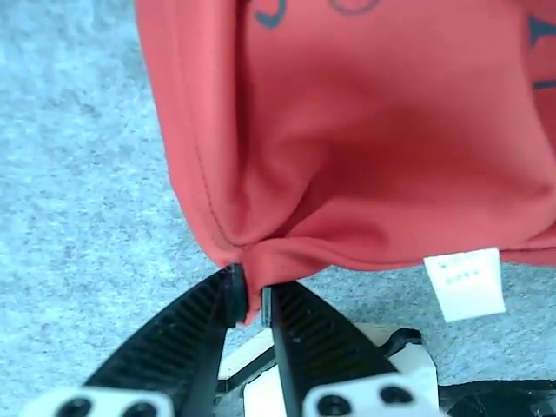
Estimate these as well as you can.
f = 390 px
Operator: the depth at pixel (141,226)?
Robot: ~0.137 metres.
Operator: Based on this photo, what's the distance between pixel (258,357) and pixel (67,312)?
Robot: ~0.091 metres.
Operator: depth check: pixel (145,72) vs pixel (56,264), which is farther
Robot: Pixel (56,264).
Operator: depth from camera for pixel (67,312)
Robot: ~0.159 metres.
Operator: Determine whether pixel (516,368) is located at a distance greater than 0.1 metres from the camera.
Robot: Yes.
Operator: Distance of pixel (347,287) relative to pixel (516,368)?
Robot: ~0.146 metres.
Operator: Quick check: how far is pixel (145,72) from pixel (56,264)?
Robot: ~0.082 metres.
